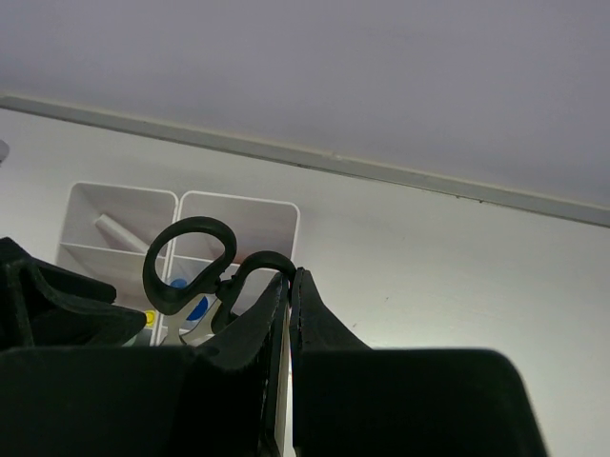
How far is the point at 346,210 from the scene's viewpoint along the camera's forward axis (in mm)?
444

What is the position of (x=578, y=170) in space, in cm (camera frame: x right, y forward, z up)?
(30.2, 41.4, 6.7)

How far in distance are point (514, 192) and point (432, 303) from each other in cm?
18.9

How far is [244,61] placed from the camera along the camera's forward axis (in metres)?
0.42

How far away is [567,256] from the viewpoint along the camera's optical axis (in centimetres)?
40.2

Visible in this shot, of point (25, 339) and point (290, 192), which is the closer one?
point (25, 339)

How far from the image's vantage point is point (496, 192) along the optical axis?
45.3 cm

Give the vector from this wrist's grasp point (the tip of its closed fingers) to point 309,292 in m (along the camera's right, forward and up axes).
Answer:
(0.006, -0.031, 0.000)

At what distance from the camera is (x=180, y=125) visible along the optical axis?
1.778ft

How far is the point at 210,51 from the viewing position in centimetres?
42.2

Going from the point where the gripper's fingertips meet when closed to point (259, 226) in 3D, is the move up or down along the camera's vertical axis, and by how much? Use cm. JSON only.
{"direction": "up", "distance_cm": 2.3}

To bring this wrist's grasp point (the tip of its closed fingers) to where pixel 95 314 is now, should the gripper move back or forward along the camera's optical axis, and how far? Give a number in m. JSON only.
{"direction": "forward", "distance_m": 0.061}

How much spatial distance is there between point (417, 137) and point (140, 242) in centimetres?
32.4

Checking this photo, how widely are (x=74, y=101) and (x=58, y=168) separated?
5.46 inches

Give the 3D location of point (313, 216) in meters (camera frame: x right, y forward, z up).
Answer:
(0.007, 0.441, 0.017)

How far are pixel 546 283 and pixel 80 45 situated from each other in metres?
0.61

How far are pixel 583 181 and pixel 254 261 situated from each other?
44.6cm

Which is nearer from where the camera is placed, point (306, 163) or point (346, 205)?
point (346, 205)

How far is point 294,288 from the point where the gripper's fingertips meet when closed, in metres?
0.03

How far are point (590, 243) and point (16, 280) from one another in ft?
1.65

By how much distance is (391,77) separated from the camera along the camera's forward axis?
1.263 ft

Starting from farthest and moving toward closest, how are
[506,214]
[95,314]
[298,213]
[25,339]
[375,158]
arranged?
[375,158]
[506,214]
[298,213]
[95,314]
[25,339]

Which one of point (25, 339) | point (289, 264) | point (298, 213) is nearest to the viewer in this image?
point (289, 264)

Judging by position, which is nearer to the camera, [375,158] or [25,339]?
[25,339]

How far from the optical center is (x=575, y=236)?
41.5cm

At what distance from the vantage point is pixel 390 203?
447 mm

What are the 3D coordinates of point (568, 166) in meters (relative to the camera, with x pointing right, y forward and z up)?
(0.290, 0.413, 0.072)
